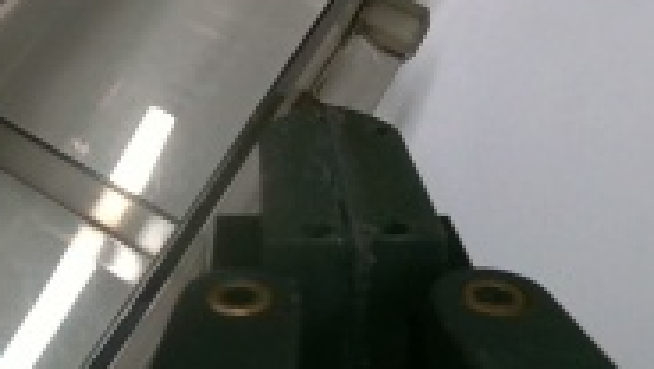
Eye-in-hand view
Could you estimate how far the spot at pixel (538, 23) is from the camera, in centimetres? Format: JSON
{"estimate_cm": 15.4}
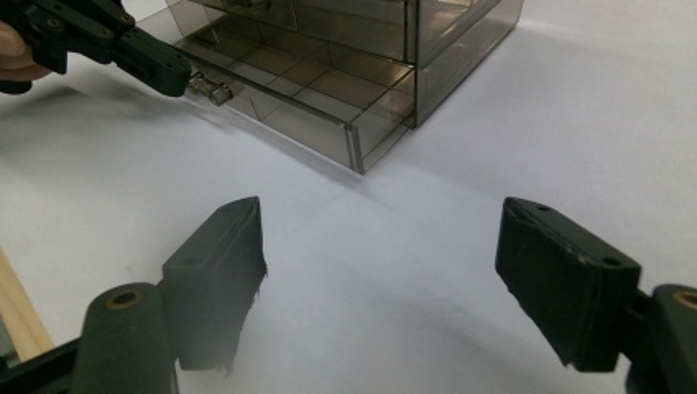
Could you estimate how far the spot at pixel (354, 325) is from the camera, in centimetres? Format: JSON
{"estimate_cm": 13.1}
